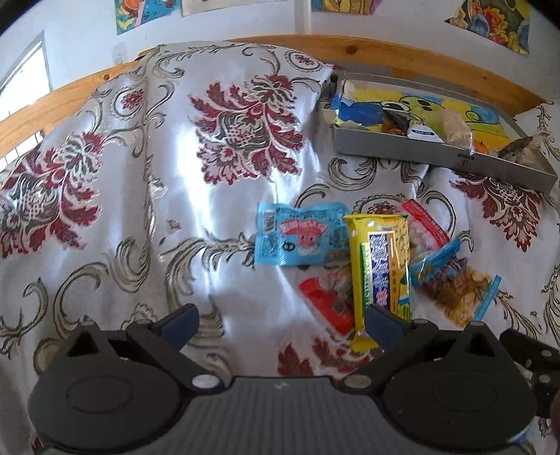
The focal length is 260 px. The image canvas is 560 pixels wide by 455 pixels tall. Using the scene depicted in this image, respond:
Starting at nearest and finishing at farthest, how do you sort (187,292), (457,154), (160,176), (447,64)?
(187,292)
(160,176)
(457,154)
(447,64)

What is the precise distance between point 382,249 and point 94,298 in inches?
9.52

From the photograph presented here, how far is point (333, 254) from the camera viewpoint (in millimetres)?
231

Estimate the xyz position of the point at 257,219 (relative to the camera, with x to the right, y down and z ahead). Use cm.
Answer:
(-2.4, -2.3, 24.8)

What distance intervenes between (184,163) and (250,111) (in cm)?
12.2

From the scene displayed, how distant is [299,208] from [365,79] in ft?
1.158

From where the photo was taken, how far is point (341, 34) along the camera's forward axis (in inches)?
16.09

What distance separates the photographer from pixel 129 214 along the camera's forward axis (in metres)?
0.227

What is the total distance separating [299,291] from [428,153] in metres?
0.222

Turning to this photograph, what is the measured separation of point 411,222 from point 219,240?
0.596ft

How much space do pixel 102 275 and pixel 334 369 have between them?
0.684 feet

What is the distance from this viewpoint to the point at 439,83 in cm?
37.5

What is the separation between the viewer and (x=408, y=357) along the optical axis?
67 mm

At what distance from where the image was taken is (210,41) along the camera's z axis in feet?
1.066

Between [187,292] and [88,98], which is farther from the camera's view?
[88,98]

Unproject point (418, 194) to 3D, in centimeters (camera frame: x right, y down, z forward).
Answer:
(15.0, -5.4, 25.6)

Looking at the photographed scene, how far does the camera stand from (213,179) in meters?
0.257

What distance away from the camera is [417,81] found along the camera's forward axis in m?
0.389

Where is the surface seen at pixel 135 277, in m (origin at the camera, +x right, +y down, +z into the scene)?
(-0.129, 0.031, 0.200)

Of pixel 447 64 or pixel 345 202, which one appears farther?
pixel 447 64

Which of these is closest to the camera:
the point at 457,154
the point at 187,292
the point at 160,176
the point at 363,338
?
the point at 187,292

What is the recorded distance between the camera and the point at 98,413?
38mm

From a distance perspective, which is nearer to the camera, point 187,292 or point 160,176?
point 187,292
